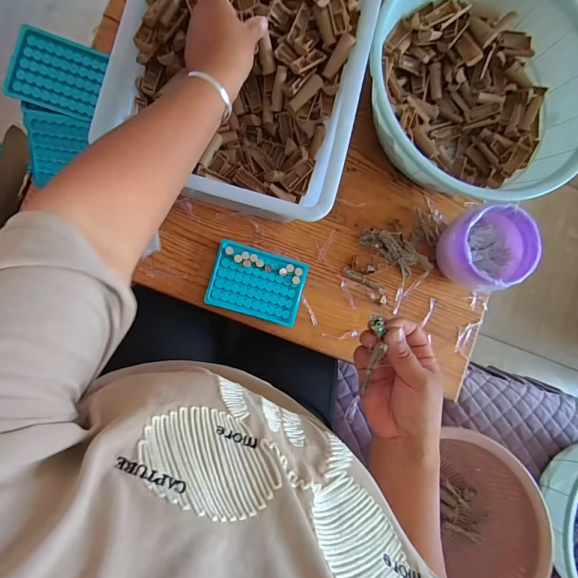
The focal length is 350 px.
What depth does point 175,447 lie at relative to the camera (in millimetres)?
195

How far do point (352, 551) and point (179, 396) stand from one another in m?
0.148

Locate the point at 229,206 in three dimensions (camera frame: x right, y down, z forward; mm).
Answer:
(-93, -121, 516)

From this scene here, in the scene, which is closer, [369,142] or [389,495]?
[389,495]

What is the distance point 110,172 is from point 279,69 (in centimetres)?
30.3

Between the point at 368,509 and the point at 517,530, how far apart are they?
19.76 inches

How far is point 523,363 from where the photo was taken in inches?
46.84

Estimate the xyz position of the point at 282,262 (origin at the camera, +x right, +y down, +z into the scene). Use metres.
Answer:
(-0.014, -0.036, 0.511)

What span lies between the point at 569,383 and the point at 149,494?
4.867 ft

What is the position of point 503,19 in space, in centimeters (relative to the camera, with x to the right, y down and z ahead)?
(29.2, -37.3, 54.8)

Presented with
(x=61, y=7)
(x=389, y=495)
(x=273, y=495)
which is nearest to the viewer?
(x=273, y=495)

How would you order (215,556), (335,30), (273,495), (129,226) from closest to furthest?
(215,556) → (273,495) → (129,226) → (335,30)

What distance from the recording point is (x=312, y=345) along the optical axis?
521 mm

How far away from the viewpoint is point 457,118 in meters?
0.577

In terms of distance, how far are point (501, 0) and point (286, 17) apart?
0.318 metres

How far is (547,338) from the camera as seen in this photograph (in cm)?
123.7

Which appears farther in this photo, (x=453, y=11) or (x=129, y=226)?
(x=453, y=11)

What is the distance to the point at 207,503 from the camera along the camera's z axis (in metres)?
0.177

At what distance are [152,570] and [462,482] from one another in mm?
653

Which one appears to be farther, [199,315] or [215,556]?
[199,315]

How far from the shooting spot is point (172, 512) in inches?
6.29

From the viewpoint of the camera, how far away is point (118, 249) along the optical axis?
26.7 centimetres

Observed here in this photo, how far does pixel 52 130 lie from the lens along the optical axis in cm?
43.5
